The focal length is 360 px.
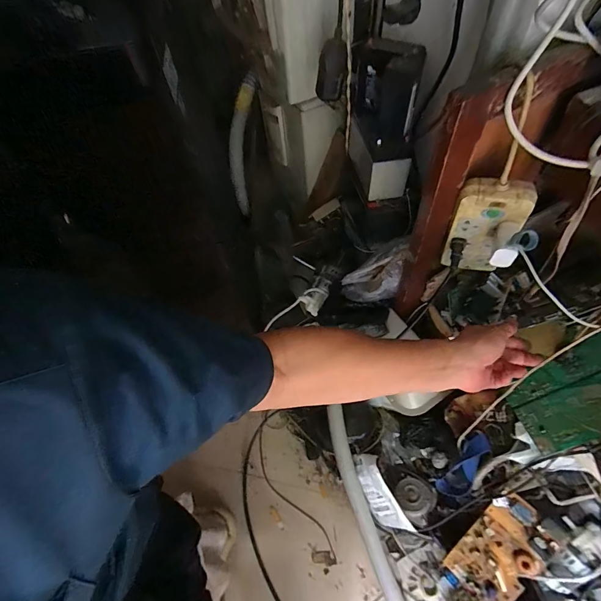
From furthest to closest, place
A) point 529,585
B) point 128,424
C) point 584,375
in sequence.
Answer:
point 529,585 > point 584,375 > point 128,424

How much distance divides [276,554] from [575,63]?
3.174 feet

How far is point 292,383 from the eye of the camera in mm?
381

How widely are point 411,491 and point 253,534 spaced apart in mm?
366

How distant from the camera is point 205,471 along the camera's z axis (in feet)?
3.13

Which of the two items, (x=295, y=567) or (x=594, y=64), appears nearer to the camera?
(x=594, y=64)

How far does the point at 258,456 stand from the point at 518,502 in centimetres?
54.8

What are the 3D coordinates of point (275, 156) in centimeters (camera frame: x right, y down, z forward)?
(-7.1, -40.4, 100.0)

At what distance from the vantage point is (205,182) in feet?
3.67

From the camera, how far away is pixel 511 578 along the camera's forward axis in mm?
609

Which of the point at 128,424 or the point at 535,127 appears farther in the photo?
the point at 535,127

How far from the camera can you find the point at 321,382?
389mm

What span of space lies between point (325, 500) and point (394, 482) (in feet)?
0.53

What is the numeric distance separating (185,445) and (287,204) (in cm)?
89.5

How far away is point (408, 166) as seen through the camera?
593 millimetres

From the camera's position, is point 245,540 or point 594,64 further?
point 245,540

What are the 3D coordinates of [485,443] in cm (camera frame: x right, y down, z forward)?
(29.1, 22.4, 56.3)

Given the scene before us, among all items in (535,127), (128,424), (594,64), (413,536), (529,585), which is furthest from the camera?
(413,536)

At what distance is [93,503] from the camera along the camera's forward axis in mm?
217

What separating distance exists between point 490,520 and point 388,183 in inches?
24.22

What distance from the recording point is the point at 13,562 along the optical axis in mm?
181

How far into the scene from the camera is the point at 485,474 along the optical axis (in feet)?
2.05

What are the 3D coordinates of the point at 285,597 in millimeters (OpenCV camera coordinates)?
(-31, 615, 740)
